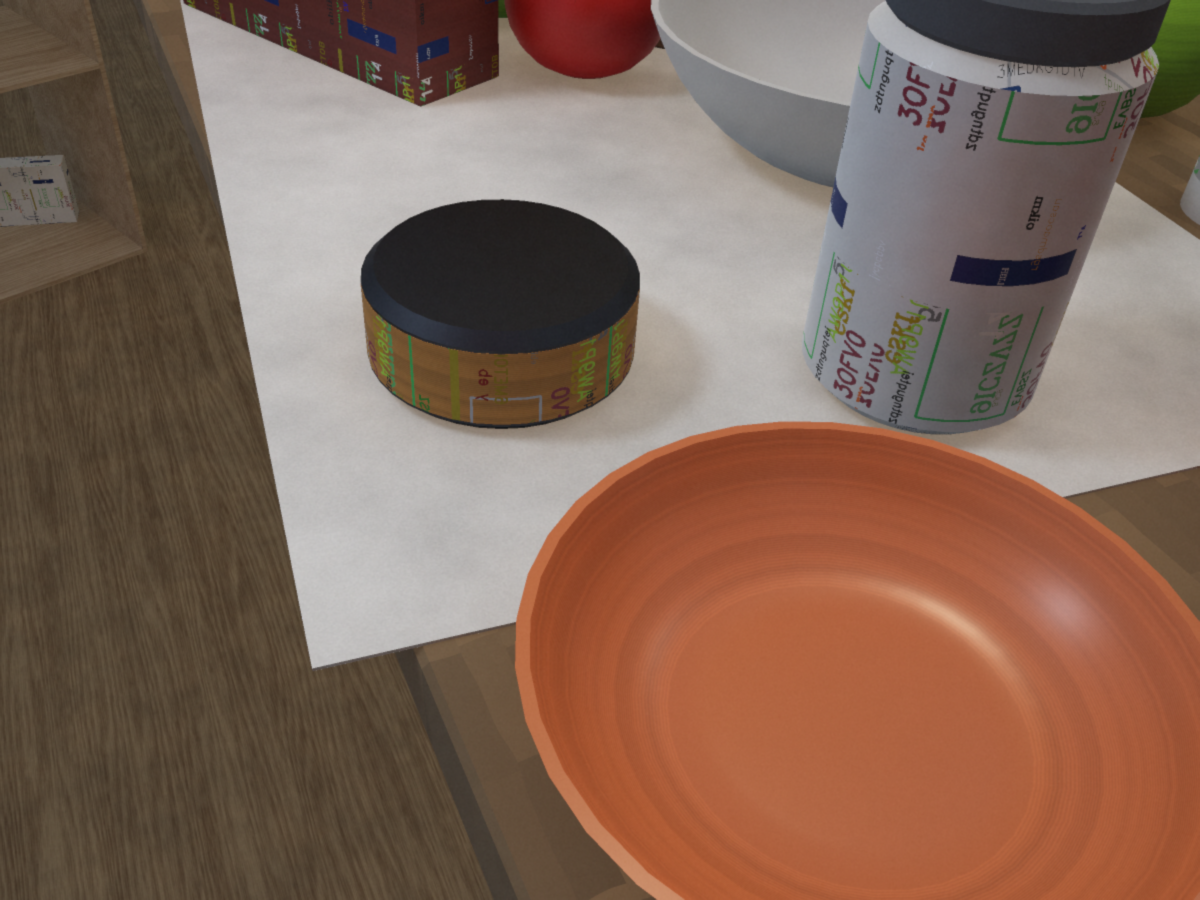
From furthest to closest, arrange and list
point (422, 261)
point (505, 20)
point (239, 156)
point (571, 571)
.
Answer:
1. point (505, 20)
2. point (239, 156)
3. point (422, 261)
4. point (571, 571)

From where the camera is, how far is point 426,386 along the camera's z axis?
0.323m

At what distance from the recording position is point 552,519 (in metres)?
0.304

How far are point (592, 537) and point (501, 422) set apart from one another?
0.237ft

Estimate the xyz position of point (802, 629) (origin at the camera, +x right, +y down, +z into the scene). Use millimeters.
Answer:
(50, 44, 274)

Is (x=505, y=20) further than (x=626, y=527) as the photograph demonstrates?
Yes

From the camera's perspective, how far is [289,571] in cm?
122.2

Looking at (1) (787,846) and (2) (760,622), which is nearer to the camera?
(1) (787,846)

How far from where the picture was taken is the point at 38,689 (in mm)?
1086

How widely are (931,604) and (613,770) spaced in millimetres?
99

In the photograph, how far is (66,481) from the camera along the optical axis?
131.1 centimetres

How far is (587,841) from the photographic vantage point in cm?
23.3

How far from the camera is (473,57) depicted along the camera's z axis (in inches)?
20.28

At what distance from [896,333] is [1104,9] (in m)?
0.096

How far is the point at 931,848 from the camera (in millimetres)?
230

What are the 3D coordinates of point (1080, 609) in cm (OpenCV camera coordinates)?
(11.4, 3.8, 26.6)

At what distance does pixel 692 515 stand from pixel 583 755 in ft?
0.260
